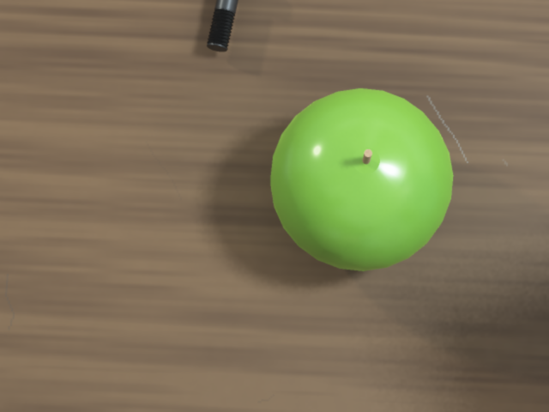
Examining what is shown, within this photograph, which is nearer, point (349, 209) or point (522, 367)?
point (349, 209)

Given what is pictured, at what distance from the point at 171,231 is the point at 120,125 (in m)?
0.043

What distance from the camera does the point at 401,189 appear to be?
0.500 meters

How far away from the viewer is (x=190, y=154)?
0.558 m

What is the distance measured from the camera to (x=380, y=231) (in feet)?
1.649

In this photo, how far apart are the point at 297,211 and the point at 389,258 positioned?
34 millimetres

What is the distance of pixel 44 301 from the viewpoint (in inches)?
21.54

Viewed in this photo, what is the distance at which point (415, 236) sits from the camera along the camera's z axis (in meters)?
0.510

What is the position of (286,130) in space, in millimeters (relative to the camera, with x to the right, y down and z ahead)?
(4, -25, 520)

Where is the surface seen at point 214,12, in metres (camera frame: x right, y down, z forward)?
(-0.021, -0.069, 0.559)

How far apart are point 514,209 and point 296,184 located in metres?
0.092

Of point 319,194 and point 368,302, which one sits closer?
point 319,194

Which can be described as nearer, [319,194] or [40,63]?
[319,194]

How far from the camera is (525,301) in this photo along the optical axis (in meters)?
0.547

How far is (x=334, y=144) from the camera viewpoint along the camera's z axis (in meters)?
0.502

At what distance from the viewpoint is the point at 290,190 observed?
50.8 centimetres

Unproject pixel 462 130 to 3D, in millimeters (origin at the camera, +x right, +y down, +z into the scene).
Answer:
(68, -27, 560)

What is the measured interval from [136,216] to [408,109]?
4.23 inches

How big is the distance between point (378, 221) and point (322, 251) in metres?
0.024

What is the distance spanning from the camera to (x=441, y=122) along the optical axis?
560mm

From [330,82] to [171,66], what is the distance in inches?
2.27
